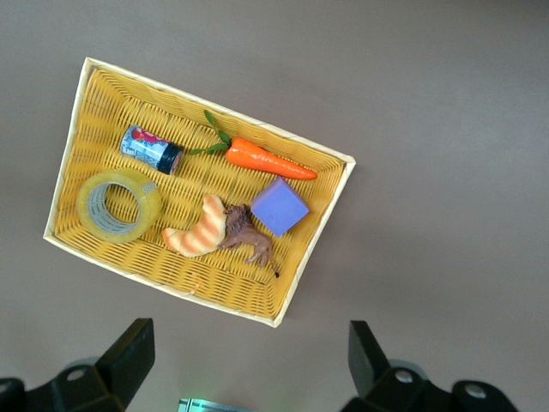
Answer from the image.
### If the croissant and the tape were swept rightward together in the camera's view, which of the croissant or the tape would be at the back, liable to be bumped from behind?
The tape

### Is pulling the tape to the right in the photo a way to move it away from the croissant?
No

